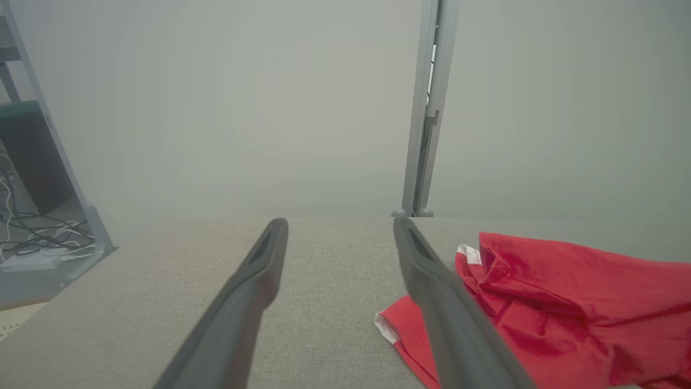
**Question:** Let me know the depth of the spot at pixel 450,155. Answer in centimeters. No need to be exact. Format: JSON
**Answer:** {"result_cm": 67}

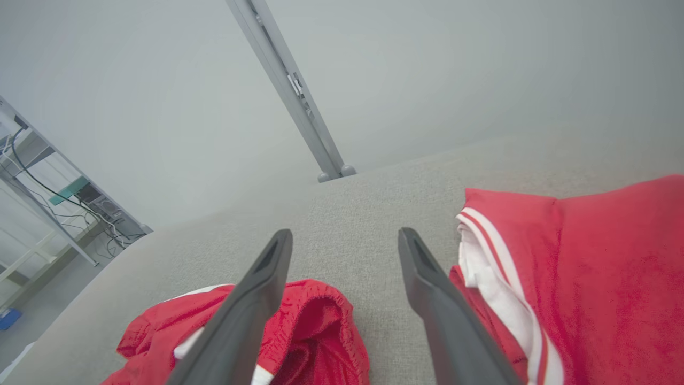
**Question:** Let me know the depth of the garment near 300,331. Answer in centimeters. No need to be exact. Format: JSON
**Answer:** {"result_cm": 18}

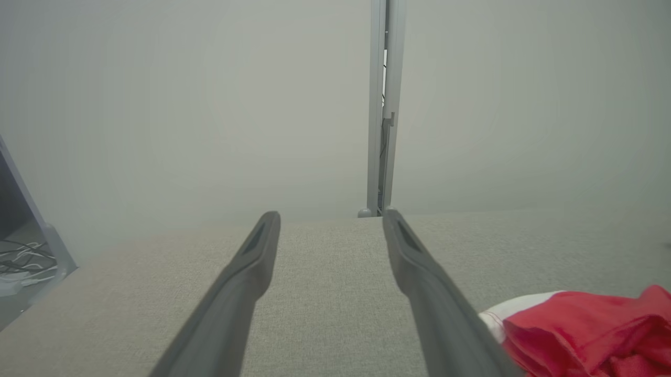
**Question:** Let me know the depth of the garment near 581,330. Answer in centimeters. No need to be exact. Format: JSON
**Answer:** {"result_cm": 17}

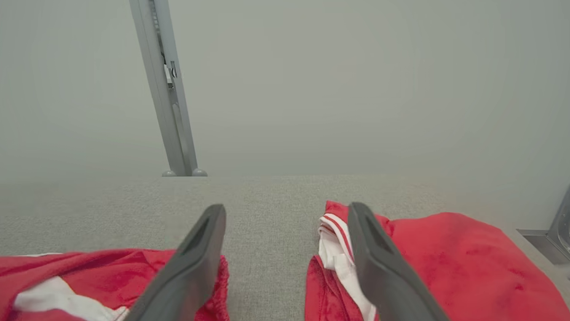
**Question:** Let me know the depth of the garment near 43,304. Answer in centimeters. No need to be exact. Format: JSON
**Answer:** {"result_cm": 17}

